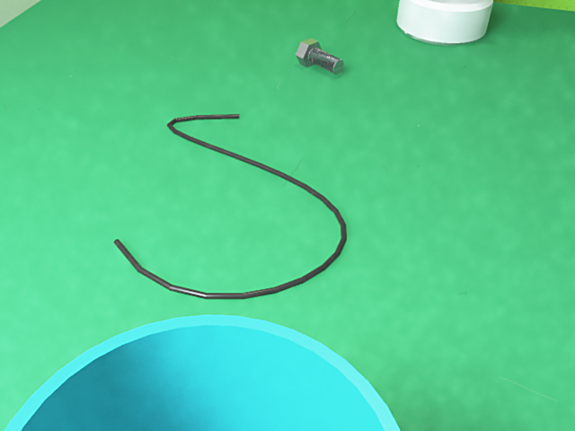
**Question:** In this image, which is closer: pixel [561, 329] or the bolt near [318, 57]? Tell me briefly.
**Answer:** Pixel [561, 329] is in front.

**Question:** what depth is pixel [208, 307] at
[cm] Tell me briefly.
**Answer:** Depth: 29.1 centimeters.

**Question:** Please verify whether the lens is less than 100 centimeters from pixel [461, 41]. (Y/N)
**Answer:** Y.

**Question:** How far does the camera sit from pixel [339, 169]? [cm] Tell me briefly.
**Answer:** I'd estimate 38.2 centimeters.

